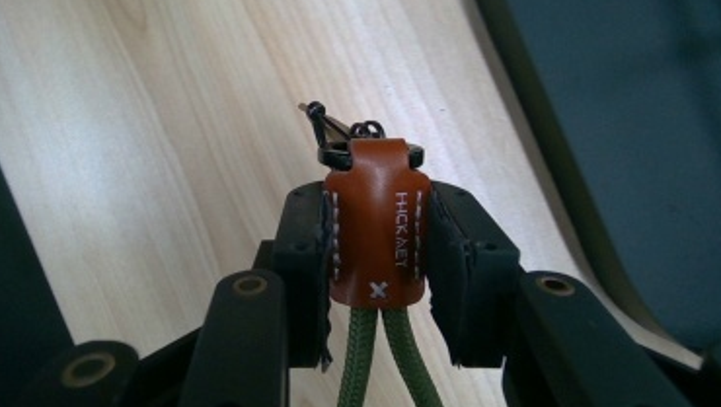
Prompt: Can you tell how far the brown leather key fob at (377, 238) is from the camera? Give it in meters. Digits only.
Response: 0.085

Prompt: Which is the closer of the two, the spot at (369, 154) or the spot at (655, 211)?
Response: spot at (369, 154)

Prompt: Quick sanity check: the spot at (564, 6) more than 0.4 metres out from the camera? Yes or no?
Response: no

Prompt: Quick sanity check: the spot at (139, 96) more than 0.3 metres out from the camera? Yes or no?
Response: no

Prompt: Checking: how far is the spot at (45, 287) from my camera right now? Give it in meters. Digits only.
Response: 0.217

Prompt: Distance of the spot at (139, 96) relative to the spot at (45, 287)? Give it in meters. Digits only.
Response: 0.113

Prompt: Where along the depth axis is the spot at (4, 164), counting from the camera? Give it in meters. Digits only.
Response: 0.214

